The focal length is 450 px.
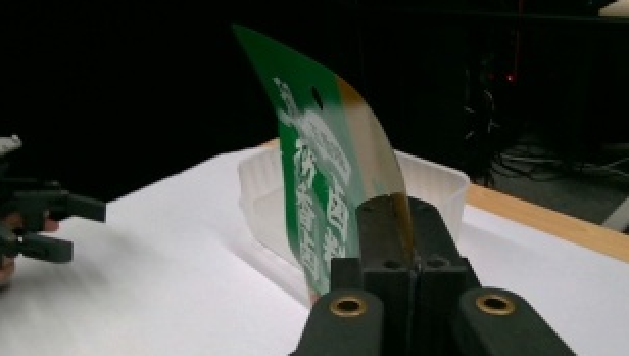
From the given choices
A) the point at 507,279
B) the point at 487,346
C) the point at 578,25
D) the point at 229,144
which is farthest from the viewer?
the point at 229,144

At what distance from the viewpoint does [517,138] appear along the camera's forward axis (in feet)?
7.118

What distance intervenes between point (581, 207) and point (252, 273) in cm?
157.6

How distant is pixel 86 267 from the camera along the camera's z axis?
20.72 inches

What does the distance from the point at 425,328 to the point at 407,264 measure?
0.012m

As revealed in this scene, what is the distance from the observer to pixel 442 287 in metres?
0.077

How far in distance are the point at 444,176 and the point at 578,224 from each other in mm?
203

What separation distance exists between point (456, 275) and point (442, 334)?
1.2 centimetres

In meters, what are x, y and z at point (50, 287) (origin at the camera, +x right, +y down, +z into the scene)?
(-0.285, 0.119, 0.502)

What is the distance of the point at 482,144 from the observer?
1907 millimetres

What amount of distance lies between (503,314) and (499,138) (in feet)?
7.124

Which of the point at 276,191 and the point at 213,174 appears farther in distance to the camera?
the point at 213,174

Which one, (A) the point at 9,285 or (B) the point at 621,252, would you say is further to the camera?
(A) the point at 9,285

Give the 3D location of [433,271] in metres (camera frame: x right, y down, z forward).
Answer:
(0.021, 0.016, 0.076)

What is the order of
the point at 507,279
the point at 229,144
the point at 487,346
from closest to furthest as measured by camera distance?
the point at 487,346 → the point at 507,279 → the point at 229,144

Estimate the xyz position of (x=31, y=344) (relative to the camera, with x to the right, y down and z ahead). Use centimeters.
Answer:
(-26.2, 15.6, 42.9)

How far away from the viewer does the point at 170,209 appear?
0.618m

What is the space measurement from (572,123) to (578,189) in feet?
0.898

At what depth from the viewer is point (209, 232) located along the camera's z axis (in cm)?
56.1

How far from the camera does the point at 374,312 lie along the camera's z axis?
6.7 centimetres

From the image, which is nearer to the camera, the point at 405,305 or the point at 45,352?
the point at 405,305

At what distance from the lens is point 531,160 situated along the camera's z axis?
1976 mm

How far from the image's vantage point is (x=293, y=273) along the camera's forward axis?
1.548ft
